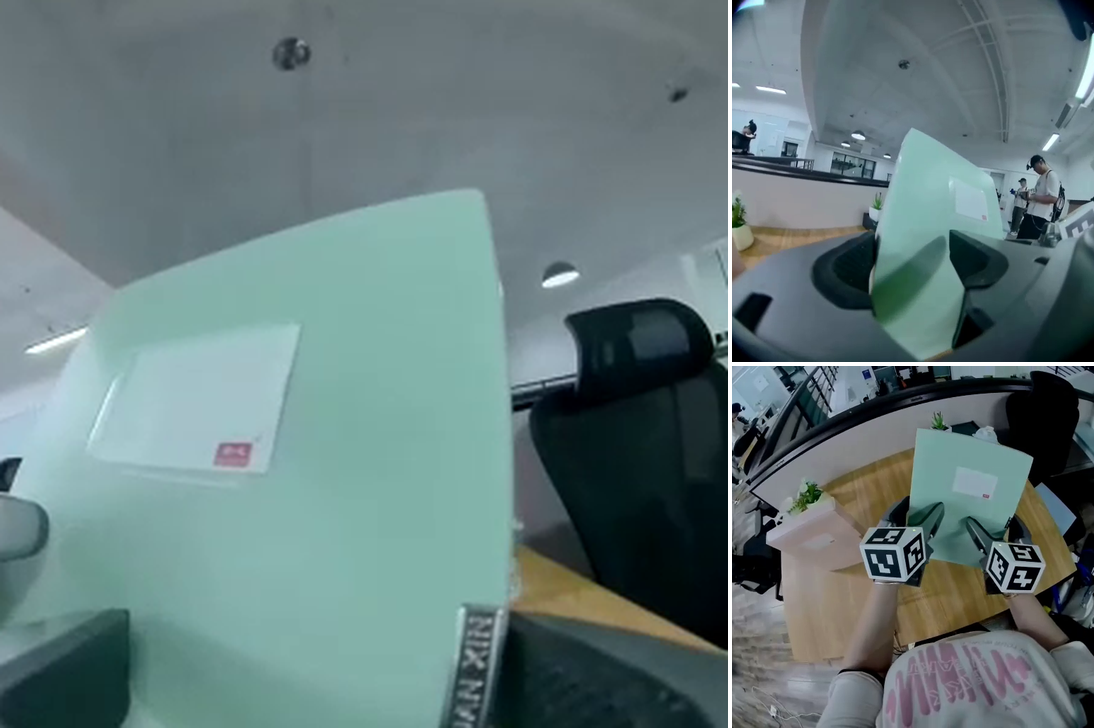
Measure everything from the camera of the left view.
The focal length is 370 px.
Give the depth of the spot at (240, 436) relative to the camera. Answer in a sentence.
The distance from the camera to the spot at (240, 436) is 9.7cm.

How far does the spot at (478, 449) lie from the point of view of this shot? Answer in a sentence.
The range from the camera to the spot at (478, 449) is 8.1cm.

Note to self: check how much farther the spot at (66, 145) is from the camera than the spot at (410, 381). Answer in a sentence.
The spot at (66, 145) is farther from the camera than the spot at (410, 381) by 115.0cm.

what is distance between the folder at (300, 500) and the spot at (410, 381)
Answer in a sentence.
The folder at (300, 500) and the spot at (410, 381) are 4.1cm apart.

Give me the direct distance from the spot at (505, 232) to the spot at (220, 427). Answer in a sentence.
The distance of the spot at (505, 232) from the spot at (220, 427) is about 563.3cm.

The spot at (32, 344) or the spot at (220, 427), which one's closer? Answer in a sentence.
Comparing how far the spot at (220, 427) and the spot at (32, 344) are from the camera, the nearer is the spot at (220, 427).

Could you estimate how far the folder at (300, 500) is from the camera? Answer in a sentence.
The distance from the camera to the folder at (300, 500) comes out to 8.4cm.

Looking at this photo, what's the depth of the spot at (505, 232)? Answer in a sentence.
The spot at (505, 232) sits 503.3cm from the camera.

